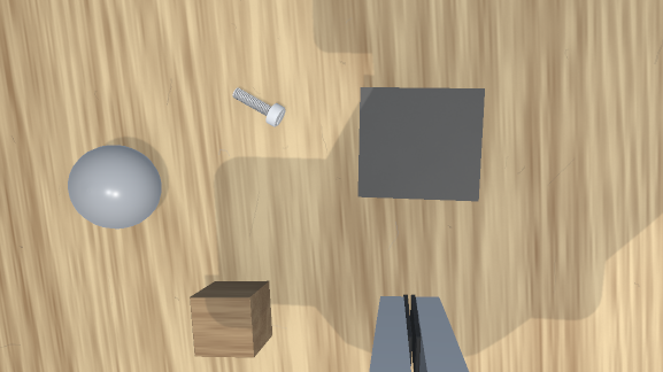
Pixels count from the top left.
left or right from the gripper to the cube seen at column 231, row 318 ... left
Euclidean distance to the ball seen at column 114, row 186 from fingertips (mm) ... 162
the bolt seen at column 261, row 107 offset from gripper (L/R) (mm; use signs: + is right) ... -70
